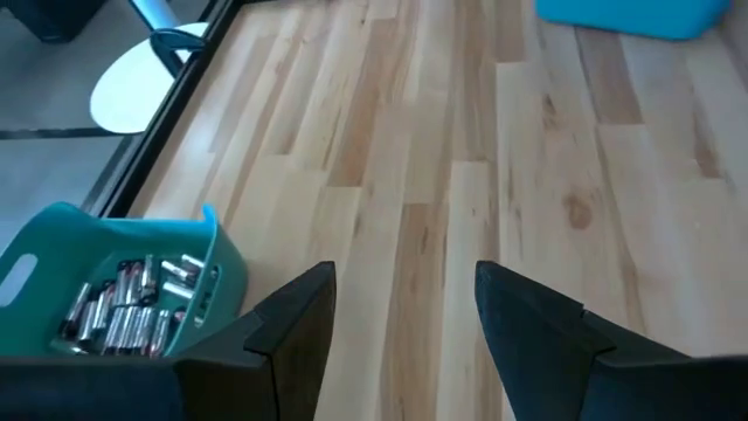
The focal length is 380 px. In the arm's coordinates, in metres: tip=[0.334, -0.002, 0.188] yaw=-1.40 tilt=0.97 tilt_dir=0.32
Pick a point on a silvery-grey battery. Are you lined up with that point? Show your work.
Silvery-grey battery: pixel (165, 321)
Where the gripper would land if lowered vertically: (453, 393)
Gap right in the picture ≈ -0.242 m
Gap up in the picture ≈ 0.063 m
Picture right, in the arm's axes = (cos(yaw), sin(yaw)) = (cos(-1.40), sin(-1.40)) = (0.170, -0.985)
Picture up, in the arm's axes = (-sin(yaw), cos(yaw)) = (0.985, 0.170)
Move = gap right * picture right + gap up * picture up = -0.242 * (0.170, -0.985) + 0.063 * (0.985, 0.170) = (0.021, 0.249) m
Goal = tip + move = (0.334, -0.002) + (0.021, 0.249) = (0.355, 0.247) m
Length of the move = sqrt(0.021^2 + 0.249^2) = 0.250 m
Lined up (within 0.02 m)? 0.250 >= 0.02, so no
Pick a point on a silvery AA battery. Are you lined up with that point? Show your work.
Silvery AA battery: pixel (105, 299)
Where the gripper would land if lowered vertically: (453, 393)
Gap right in the picture ≈ -0.315 m
Gap up in the picture ≈ 0.088 m
Picture right, in the arm's axes = (cos(yaw), sin(yaw)) = (cos(-1.40), sin(-1.40)) = (0.170, -0.985)
Picture up, in the arm's axes = (-sin(yaw), cos(yaw)) = (0.985, 0.170)
Move = gap right * picture right + gap up * picture up = -0.315 * (0.170, -0.985) + 0.088 * (0.985, 0.170) = (0.033, 0.325) m
Goal = tip + move = (0.334, -0.002) + (0.033, 0.325) = (0.367, 0.323) m
Length of the move = sqrt(0.033^2 + 0.325^2) = 0.327 m
Lined up (within 0.02 m)? 0.327 >= 0.02, so no
